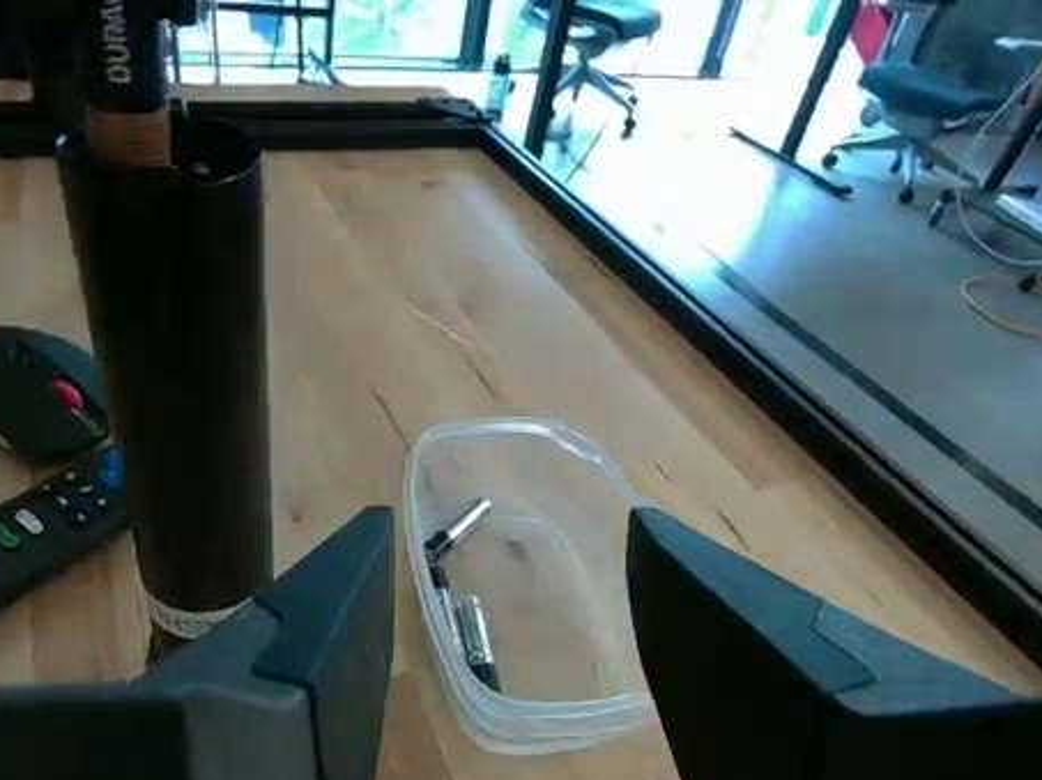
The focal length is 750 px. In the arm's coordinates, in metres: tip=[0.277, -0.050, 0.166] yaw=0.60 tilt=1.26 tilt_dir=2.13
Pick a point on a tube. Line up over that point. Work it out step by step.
Tube: at (194, 394)
Spot straight below the gripper: below the image
Gap right in the image ≈ -0.062 m
Gap up in the image ≈ 0.046 m
Image right, in the arm's axes = (cos(yaw), sin(yaw)) = (cos(0.60), sin(0.60)) = (0.825, 0.565)
Image up, in the arm's axes = (-sin(yaw), cos(yaw)) = (-0.565, 0.825)
Move = gap right · image right + gap up · image up = -0.062 · (0.825, 0.565) + 0.046 · (-0.565, 0.825) = (-0.077, 0.003) m
Goal = tip + move = (0.277, -0.050) + (-0.077, 0.003) = (0.200, -0.047) m
Distance to move = √((-0.077)² + 0.003²) = 0.077 m
Lined up before moving (within 0.02 m)? 0.077 ≥ 0.02, so no
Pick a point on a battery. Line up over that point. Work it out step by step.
Battery: at (134, 65)
Spot straight below the gripper: below the image
Gap right in the image ≈ -0.068 m
Gap up in the image ≈ 0.053 m
Image right, in the arm's axes = (cos(yaw), sin(yaw)) = (cos(0.60), sin(0.60)) = (0.825, 0.565)
Image up, in the arm's axes = (-sin(yaw), cos(yaw)) = (-0.565, 0.825)
Move = gap right · image right + gap up · image up = -0.068 · (0.825, 0.565) + 0.053 · (-0.565, 0.825) = (-0.086, 0.005) m
Goal = tip + move = (0.277, -0.050) + (-0.086, 0.005) = (0.191, -0.045) m
Distance to move = √((-0.086)² + 0.005²) = 0.086 m
Lined up before moving (within 0.02 m)? 0.086 ≥ 0.02, so no
